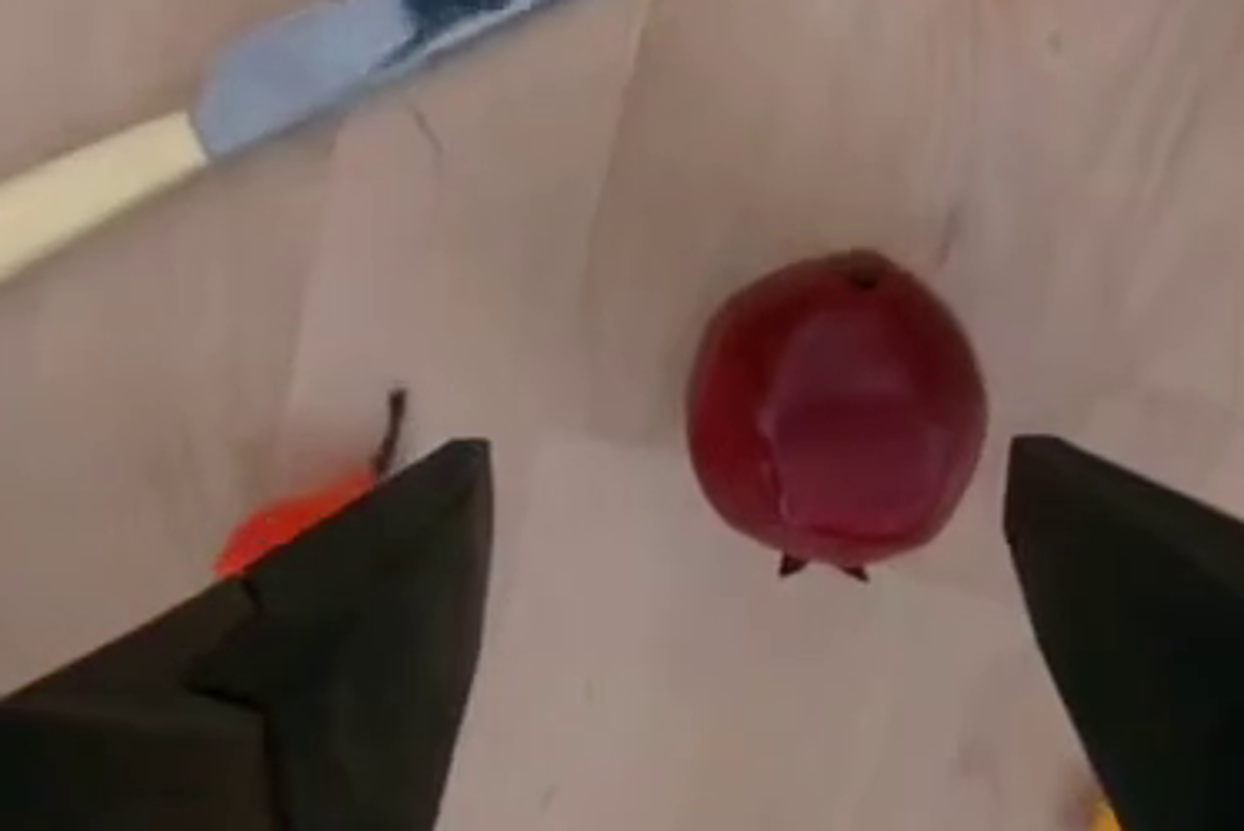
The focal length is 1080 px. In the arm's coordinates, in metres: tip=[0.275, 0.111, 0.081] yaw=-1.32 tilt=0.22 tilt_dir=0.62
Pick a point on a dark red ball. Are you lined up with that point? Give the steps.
Dark red ball: pixel (835, 412)
Where the gripper would land: (739, 373)
Error right in the image: about 0.014 m
Error up in the image: about -0.006 m
Image right, in the arm's axes = (cos(yaw), sin(yaw)) = (cos(-1.32), sin(-1.32)) = (0.248, -0.969)
Image up, in the arm's axes = (-sin(yaw), cos(yaw)) = (0.969, 0.248)
Move = error right * image right + error up * image up = 0.014 * (0.248, -0.969) + (-0.006) * (0.969, 0.248) = (-0.002, -0.015) m
Target = tip + move = (0.275, 0.111) + (-0.002, -0.015) = (0.273, 0.096) m
Distance to move = sqrt((-0.002)^2 + (-0.015)^2) = 0.015 m
Lined up (within 0.02 m)? 0.015 < 0.02, so yes
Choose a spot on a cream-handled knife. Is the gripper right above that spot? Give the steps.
Cream-handled knife: pixel (171, 125)
Where the gripper would land: (739, 373)
Error right in the image: about -0.096 m
Error up in the image: about 0.035 m
Image right, in the arm's axes = (cos(yaw), sin(yaw)) = (cos(-1.32), sin(-1.32)) = (0.248, -0.969)
Image up, in the arm's axes = (-sin(yaw), cos(yaw)) = (0.969, 0.248)
Move = error right * image right + error up * image up = -0.096 * (0.248, -0.969) + 0.035 * (0.969, 0.248) = (0.010, 0.102) m
Target = tip + move = (0.275, 0.111) + (0.010, 0.102) = (0.285, 0.213) m
Distance to move = sqrt(0.010^2 + 0.102^2) = 0.102 m
Lined up (within 0.02 m)? 0.102 >= 0.02, so no
